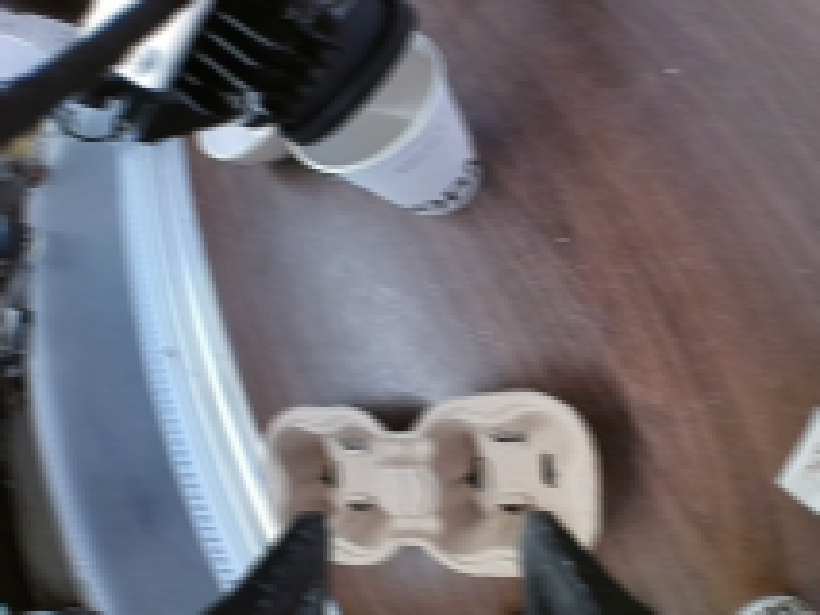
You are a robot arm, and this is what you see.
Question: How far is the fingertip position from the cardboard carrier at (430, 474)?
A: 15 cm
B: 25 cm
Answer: A

